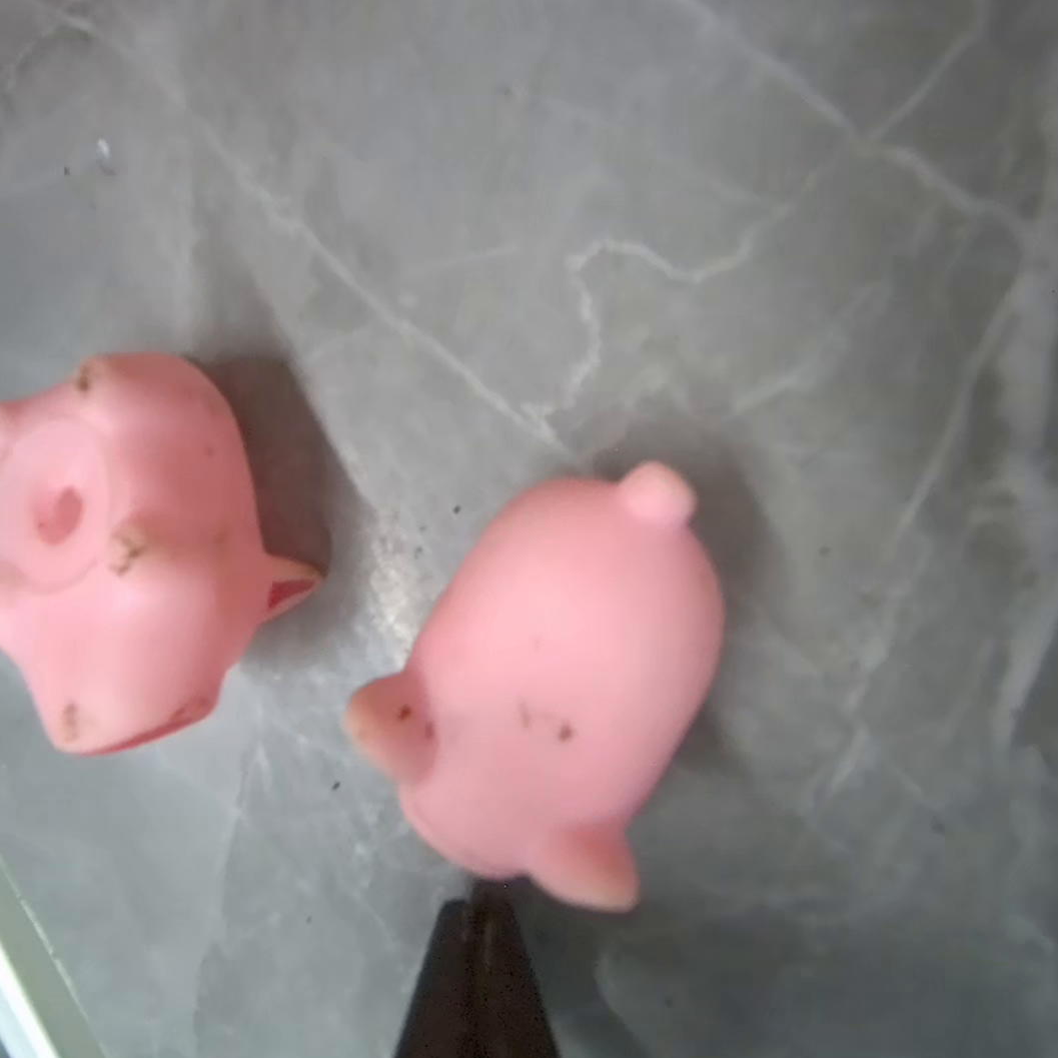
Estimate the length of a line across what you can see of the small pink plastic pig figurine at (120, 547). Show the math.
Physical size ≈ 4.0 cm
Edges: (37, 394), (210, 712)
Size in pixels = √((210 - 37)² + (712 - 394)²) = 362 px
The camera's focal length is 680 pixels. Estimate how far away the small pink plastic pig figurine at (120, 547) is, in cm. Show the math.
Depth = focal length × physical size / size in pixels = 680 × 4.0 / 362 = 7.5 cm
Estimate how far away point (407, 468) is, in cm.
9.4
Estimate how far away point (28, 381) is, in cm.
10.8
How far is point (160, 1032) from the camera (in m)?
0.114
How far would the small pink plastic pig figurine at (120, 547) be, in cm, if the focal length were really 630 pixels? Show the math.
Depth = focal length × physical size / size in pixels = 630 × 4.0 / 362 = 7.0 cm
